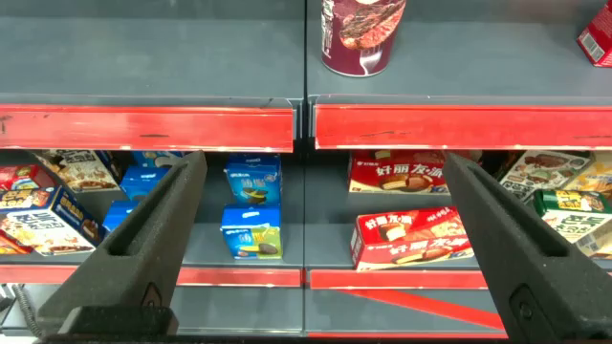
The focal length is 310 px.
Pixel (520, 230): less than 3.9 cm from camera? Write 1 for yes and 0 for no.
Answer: 0
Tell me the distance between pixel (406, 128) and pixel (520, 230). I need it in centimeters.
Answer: about 20.7 cm
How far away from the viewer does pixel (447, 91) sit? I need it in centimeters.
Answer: about 28.3 cm
